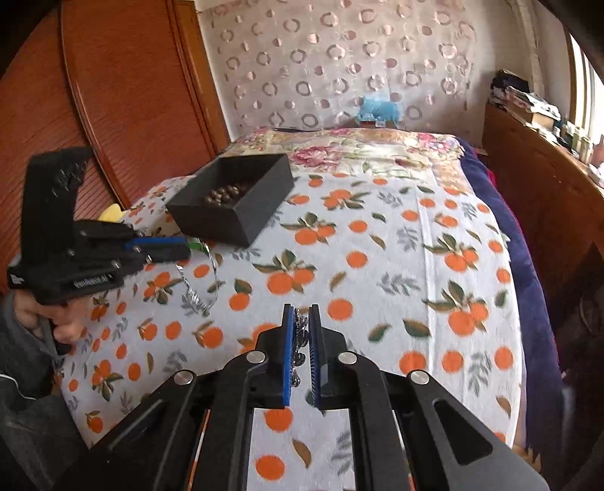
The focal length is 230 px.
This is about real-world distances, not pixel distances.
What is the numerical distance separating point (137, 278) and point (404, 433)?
0.34m

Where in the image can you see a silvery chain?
(196,287)

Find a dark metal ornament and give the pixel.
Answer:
[300,340]

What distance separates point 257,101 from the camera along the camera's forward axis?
6.097ft

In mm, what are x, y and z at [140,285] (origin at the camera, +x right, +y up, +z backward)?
(-214, -41, -255)

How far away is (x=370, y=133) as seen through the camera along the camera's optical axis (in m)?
1.18

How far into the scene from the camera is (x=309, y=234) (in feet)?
0.85

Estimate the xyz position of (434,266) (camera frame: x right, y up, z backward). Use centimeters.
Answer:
(13.0, -1.1, -20.0)

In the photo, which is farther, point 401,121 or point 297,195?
point 401,121

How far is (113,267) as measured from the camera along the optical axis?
0.405ft

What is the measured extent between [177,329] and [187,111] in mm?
1347

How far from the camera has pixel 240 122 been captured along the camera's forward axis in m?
2.06

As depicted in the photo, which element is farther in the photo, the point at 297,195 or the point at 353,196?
the point at 297,195

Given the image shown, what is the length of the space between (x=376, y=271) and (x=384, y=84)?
2.01m

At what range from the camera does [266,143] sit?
1.30 metres

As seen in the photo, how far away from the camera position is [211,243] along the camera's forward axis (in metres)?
0.28

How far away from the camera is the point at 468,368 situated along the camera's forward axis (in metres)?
0.13

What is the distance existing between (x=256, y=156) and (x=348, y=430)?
33.5cm

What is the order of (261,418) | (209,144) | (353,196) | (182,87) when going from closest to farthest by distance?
(261,418) < (353,196) < (182,87) < (209,144)
